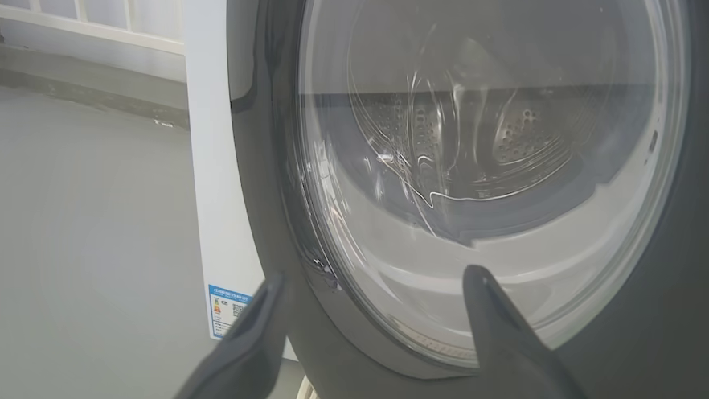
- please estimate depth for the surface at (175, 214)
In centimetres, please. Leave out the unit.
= 95.4
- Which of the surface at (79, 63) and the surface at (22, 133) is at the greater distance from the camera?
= surface at (79, 63)
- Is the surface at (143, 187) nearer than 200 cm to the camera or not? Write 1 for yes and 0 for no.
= 1
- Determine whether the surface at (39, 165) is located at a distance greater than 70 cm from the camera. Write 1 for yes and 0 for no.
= 1
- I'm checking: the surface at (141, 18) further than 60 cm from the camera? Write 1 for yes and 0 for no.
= 1
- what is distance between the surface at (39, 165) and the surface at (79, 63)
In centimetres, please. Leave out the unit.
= 65.0
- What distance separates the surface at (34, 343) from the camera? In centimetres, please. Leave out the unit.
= 60.3
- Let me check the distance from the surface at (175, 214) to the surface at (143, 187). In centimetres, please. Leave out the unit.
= 15.5
